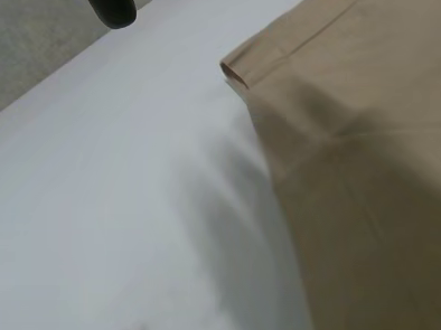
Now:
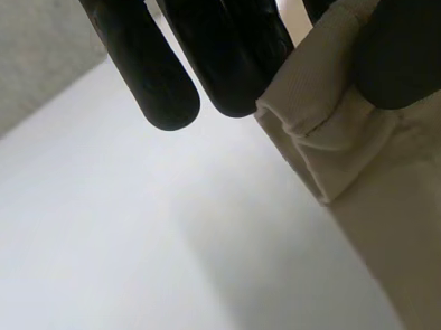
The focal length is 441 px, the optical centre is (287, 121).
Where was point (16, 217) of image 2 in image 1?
[16, 165]
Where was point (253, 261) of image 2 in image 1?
[221, 176]
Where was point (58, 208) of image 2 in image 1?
[55, 153]
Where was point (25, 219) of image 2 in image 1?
[24, 166]
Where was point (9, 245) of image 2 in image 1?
[8, 187]
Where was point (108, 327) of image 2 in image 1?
[87, 241]
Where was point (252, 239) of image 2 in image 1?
[222, 160]
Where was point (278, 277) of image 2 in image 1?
[241, 188]
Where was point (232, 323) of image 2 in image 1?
[196, 228]
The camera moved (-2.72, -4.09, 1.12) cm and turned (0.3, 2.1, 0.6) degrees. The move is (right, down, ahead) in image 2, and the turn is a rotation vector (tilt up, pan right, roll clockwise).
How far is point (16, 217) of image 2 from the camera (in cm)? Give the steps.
Match in image 1: (16, 165)
Lens distortion: small
With the camera's turn undone = (16, 165) rotated by (-0.3, -2.1, -0.6) degrees = (-6, 171)
Shift in y = 171 - 217 = -46 px
Pixels from centre = 171 - 121 = 50 px
Depth = (focal length * move down - pixels from centre * move ahead) / shift = (441 * (-4.09) - 50 * 1.12) / (-46) = (-1803.69 - 56) / (-46) = -1859.69 / (-46) = 40.4 cm
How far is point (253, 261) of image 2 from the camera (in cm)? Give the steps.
Match in image 1: (221, 176)
Lens distortion: small
With the camera's turn undone = (221, 176) rotated by (-0.3, -2.1, -0.6) degrees = (205, 179)
Shift in y = 179 - 261 = -82 px
Pixels from centre = 179 - 121 = 58 px
Depth = (focal length * move down - pixels from centre * move ahead) / shift = (441 * (-4.09) - 58 * 1.12) / (-82) = (-1803.69 - 64.96) / (-82) = -1868.65 / (-82) = 22.8 cm
